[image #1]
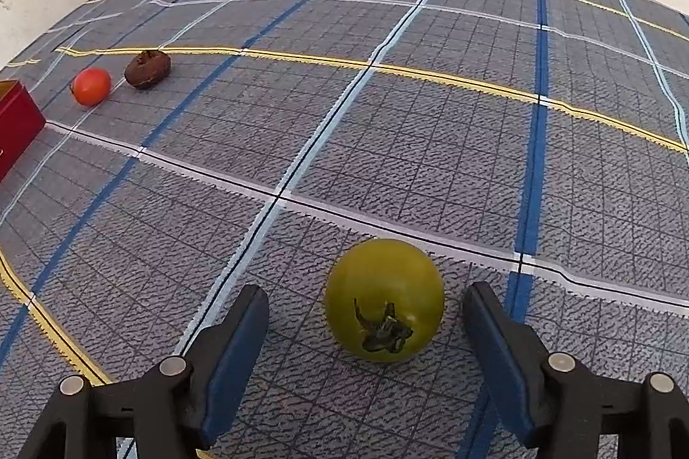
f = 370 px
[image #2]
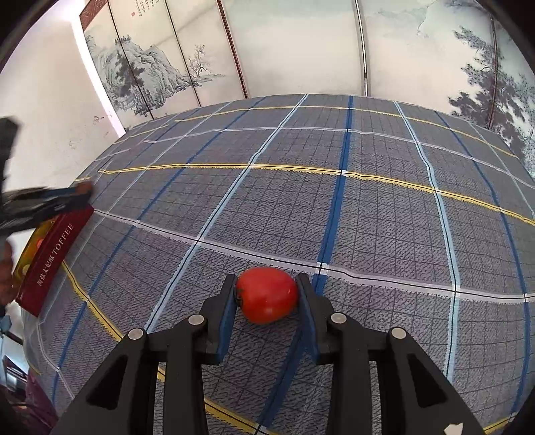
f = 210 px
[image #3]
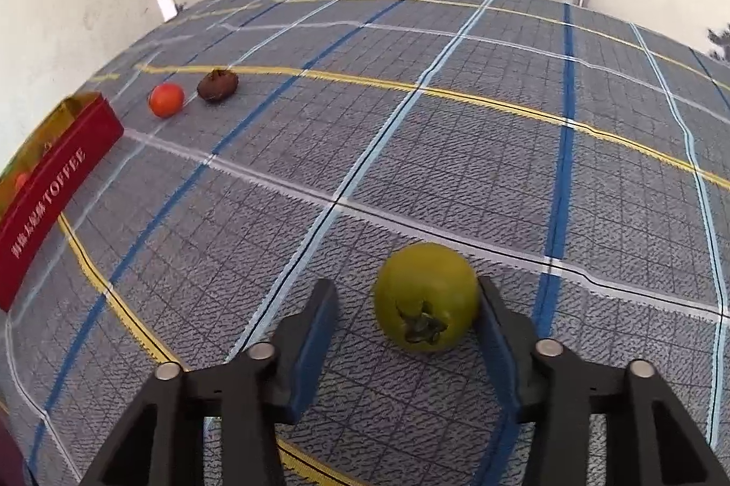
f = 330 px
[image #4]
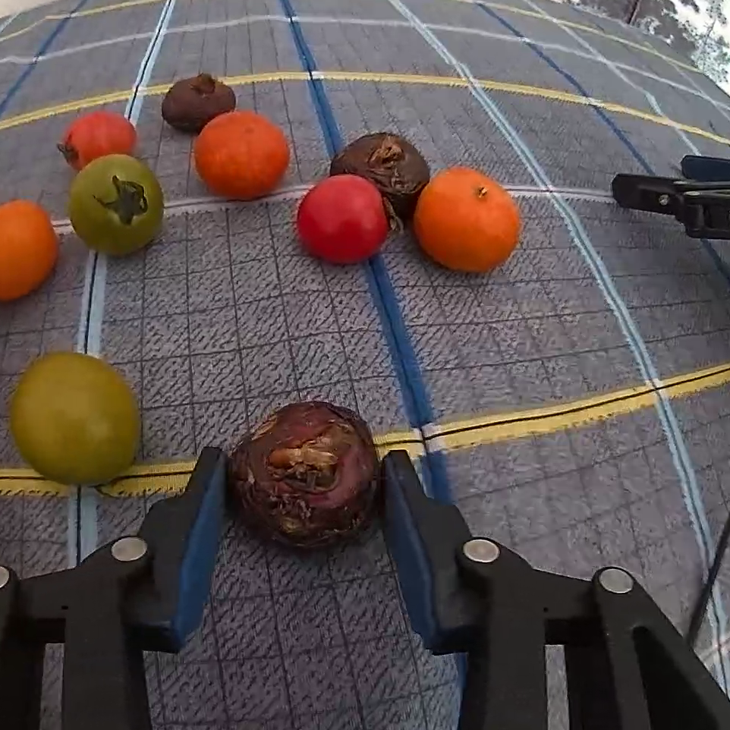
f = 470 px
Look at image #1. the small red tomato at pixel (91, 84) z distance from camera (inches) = 8.9
